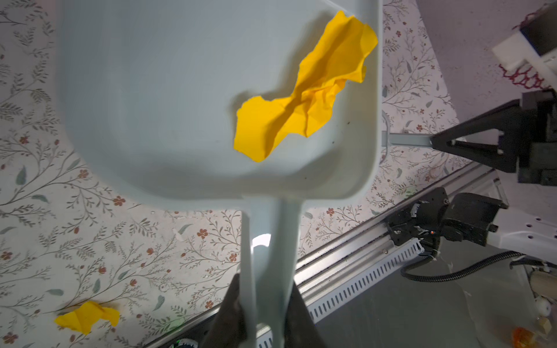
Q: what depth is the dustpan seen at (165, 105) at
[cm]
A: The dustpan seen at (165, 105) sits about 8.4 centimetres away.
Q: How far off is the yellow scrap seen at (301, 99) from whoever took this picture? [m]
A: Depth: 0.103 metres.
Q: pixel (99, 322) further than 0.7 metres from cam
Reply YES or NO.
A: NO.
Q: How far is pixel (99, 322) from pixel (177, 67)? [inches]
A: 18.2 inches or so.
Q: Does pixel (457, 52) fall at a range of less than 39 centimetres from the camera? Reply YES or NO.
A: NO.
